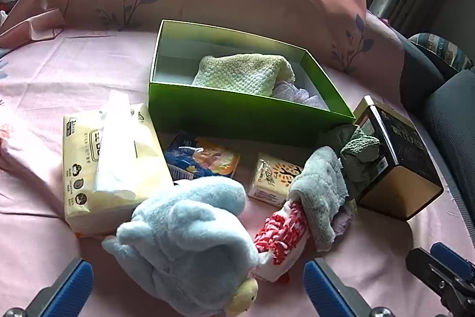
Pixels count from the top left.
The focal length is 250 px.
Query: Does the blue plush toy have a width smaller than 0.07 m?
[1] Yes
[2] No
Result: 2
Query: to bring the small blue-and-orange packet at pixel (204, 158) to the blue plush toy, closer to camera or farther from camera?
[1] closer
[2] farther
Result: 1
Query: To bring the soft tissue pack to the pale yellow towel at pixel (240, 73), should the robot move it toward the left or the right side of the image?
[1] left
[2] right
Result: 2
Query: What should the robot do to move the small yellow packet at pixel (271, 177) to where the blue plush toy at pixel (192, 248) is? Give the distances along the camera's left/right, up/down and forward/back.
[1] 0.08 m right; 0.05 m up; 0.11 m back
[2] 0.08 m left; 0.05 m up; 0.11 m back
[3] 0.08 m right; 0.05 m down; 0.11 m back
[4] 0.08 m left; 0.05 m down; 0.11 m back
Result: 4
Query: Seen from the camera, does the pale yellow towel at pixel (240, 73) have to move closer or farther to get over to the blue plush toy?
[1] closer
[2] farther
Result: 1
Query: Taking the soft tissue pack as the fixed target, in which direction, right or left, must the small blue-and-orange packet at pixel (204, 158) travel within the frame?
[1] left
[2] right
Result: 1
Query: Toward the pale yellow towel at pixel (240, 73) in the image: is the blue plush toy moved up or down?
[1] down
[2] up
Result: 2
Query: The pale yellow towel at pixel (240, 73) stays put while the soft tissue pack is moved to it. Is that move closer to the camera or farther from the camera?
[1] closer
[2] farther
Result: 2
